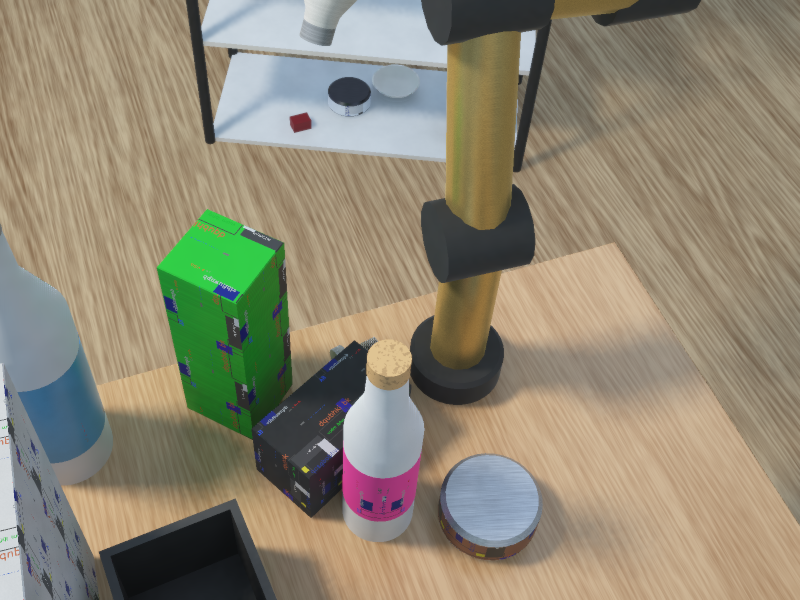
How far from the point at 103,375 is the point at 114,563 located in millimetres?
935

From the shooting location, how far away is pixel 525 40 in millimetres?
1833

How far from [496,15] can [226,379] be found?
0.369 meters

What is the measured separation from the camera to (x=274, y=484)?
2.871 ft

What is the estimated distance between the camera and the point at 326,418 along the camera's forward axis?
0.837 m

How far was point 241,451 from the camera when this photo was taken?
0.896m

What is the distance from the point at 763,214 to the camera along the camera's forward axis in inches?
76.24

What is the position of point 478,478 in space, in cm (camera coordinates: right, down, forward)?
(6.5, 14.9, 85.3)

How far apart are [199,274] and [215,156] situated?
124.2 centimetres

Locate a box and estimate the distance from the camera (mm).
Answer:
[229,320], 764 mm

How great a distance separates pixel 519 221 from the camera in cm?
78.0

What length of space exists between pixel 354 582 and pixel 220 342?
224 mm

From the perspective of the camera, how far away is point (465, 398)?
0.923 m

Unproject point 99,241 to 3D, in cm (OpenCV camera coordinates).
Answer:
(-53.2, -10.4, 181.4)

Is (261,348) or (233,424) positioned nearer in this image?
(261,348)

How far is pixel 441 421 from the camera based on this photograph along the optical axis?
36.39 inches

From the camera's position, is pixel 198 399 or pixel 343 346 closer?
pixel 198 399

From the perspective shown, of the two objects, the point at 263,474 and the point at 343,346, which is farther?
the point at 343,346
